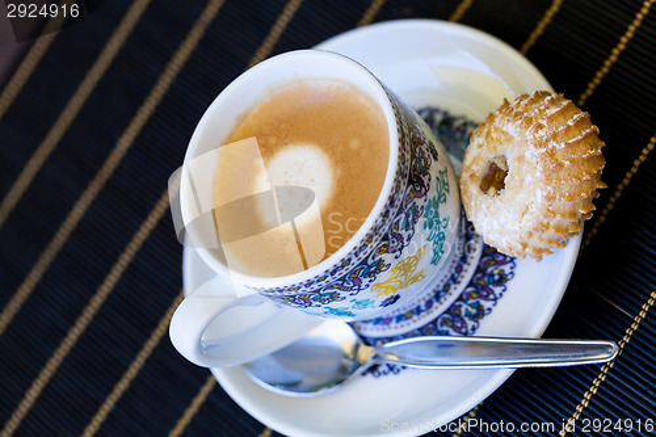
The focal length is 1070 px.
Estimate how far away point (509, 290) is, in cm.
33.1
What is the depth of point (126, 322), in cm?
38.7
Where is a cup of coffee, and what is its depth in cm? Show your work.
Pixel: (308, 205)
Edge pixels: (196, 362), (392, 92)
Size in the image = √((392 - 196)² + (362 - 92)²) = 334 px
Physical size ≈ 9.8 cm
Distance = focal length × physical size / size in the image = 1070 × 9.8 / 334 = 31.4 cm
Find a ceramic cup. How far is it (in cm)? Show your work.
Pixel: (345, 273)
Edge pixels: (183, 354), (427, 126)
Size in the image = √((427 - 183)² + (354 - 126)²) = 334 px
Physical size ≈ 9.5 cm
Distance = focal length × physical size / size in the image = 1070 × 9.5 / 334 = 30.4 cm
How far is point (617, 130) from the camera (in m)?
0.342
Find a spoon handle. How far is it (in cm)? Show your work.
Pixel: (495, 352)
Edge pixels: (377, 352), (615, 352)
Size in the image = 615 - 377 = 238 px
Physical size ≈ 7.0 cm
Distance = focal length × physical size / size in the image = 1070 × 7.0 / 238 = 31.5 cm
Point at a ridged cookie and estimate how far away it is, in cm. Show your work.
Pixel: (532, 175)
Edge pixels: (507, 253), (558, 95)
Size in the image = √((558 - 507)² + (253 - 95)²) = 166 px
Physical size ≈ 4.8 cm
Distance = focal length × physical size / size in the image = 1070 × 4.8 / 166 = 30.9 cm
